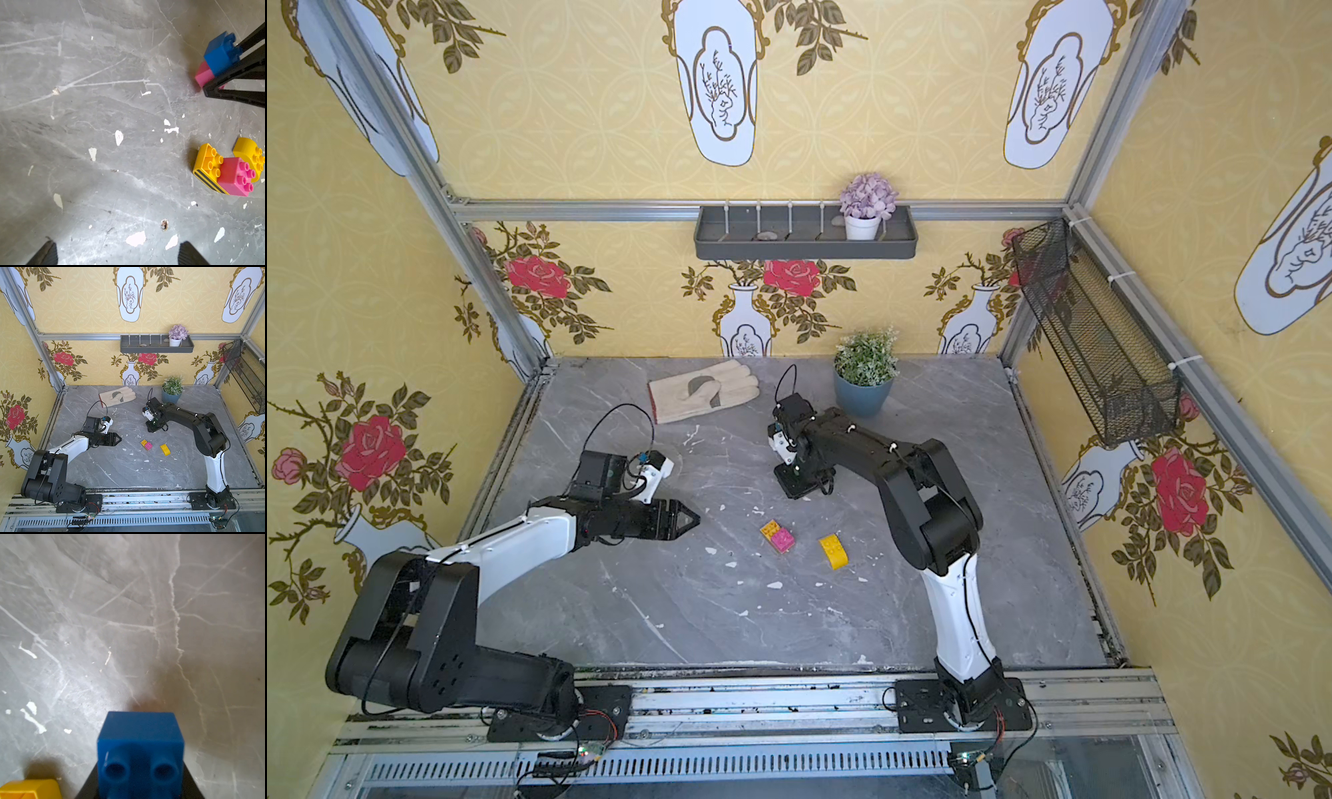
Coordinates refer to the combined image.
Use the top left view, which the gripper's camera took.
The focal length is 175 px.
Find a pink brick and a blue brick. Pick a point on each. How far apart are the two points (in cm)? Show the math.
Pink brick: pixel (203, 76), depth ≈ 20.1 cm
Blue brick: pixel (221, 53), depth ≈ 17.5 cm
Gap in the image plane ≈ 1.3 cm
Depth gap = 20.1 - 17.5 = 2.6 cm
Straight-line distance = √(gap in the image plane² + depth gap²) = √(1.3² + 2.6²) = 2.9 cm
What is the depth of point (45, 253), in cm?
8.3
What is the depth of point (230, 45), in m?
0.18
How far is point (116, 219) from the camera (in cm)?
15.2
